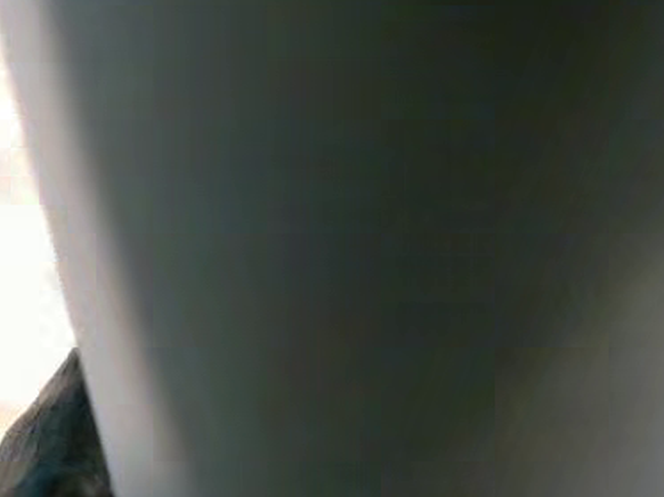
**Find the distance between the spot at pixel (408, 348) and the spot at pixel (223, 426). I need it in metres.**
Approx. 0.016 meters.

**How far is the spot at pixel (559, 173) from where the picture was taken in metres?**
Approx. 0.044 meters.

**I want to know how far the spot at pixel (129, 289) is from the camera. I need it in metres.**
Approx. 0.053 meters.

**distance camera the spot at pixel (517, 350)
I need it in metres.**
Approx. 0.050 meters.

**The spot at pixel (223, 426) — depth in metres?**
Approx. 0.055 meters.

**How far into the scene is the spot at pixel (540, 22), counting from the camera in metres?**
Approx. 0.039 meters.

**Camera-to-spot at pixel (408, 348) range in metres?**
Approx. 0.048 meters.

